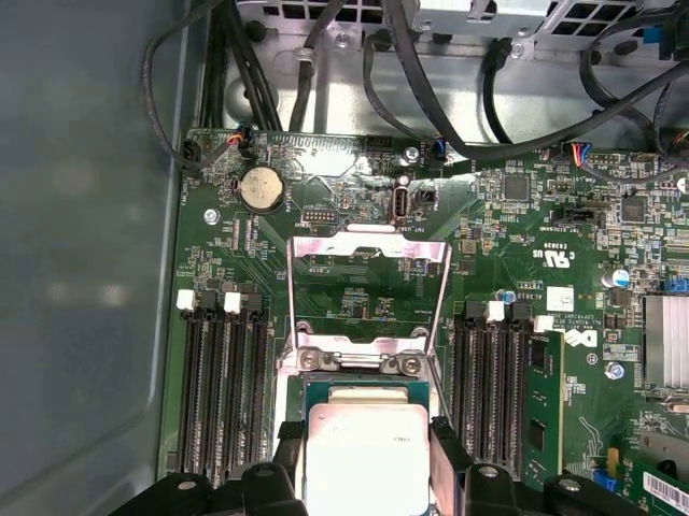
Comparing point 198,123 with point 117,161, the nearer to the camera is point 117,161.
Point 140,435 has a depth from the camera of 18.2 centimetres.
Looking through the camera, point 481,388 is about 19.6 centimetres away.
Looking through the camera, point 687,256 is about 20.5 centimetres away.
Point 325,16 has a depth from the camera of 21.1 centimetres.
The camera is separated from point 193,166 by 19.4 centimetres.
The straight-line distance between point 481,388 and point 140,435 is 15.2 centimetres.
